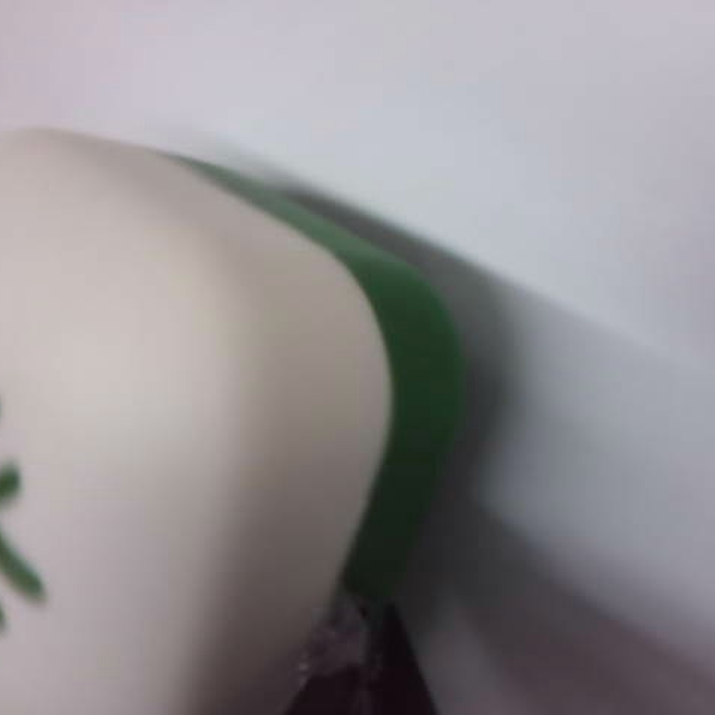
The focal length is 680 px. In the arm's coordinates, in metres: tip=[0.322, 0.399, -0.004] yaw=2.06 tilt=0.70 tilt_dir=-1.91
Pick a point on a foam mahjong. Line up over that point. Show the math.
Foam mahjong: at (163, 417)
Going straight down, the gripper lands at: (375, 619)
Offset right in the picture ≈ -0.012 m
Offset up in the picture ≈ 0.030 m
Picture right, in the arm's axes = (cos(yaw), sin(yaw)) = (cos(2.06), sin(2.06)) = (-0.470, 0.883)
Picture up, in the arm's axes = (-sin(yaw), cos(yaw)) = (-0.883, -0.470)
Move = offset right × picture right + offset up × picture up = -0.012 × (-0.470, 0.883) + 0.030 × (-0.883, -0.470) = (-0.021, -0.025) m
Goal = tip + move = (0.322, 0.399) + (-0.021, -0.025) = (0.301, 0.374) m
Distance to move = √((-0.021)² + (-0.025)²) = 0.033 m
Lined up already (within 0.02 m)? 0.033 ≥ 0.02, so no
